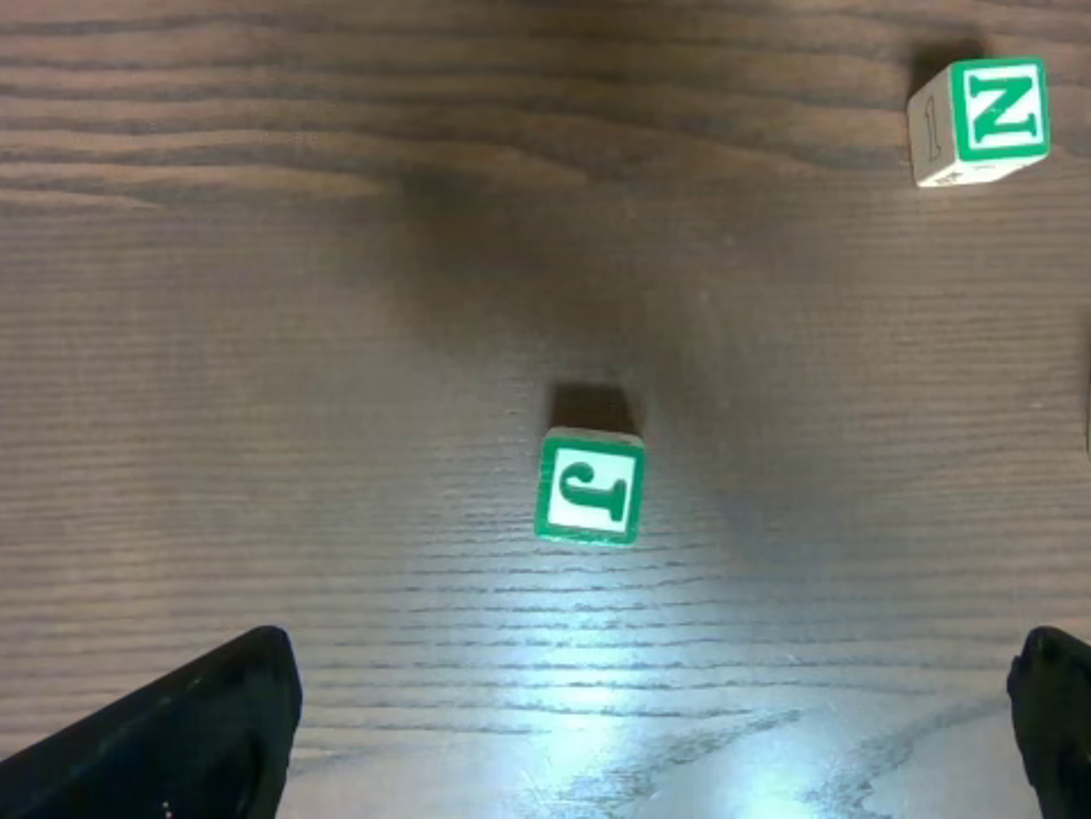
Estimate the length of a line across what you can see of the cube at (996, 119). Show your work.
True size ~ 4.0 cm
Edges: (908, 126), (1048, 116)
Size in the image = sqrt((1048 - 908)**2 + (126 - 116)**2) = 140 px
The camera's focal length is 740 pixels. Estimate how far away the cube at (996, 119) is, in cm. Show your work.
Depth = focal length * true size / size in the image = 740 * 4.0 / 140 = 21.1 cm
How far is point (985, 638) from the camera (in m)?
0.255
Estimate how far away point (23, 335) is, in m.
0.227
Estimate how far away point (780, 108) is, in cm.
23.9
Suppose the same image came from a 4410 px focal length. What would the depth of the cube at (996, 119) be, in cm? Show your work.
Depth = focal length * true size / size in the image = 4410 * 4.0 / 140 = 126.0 cm
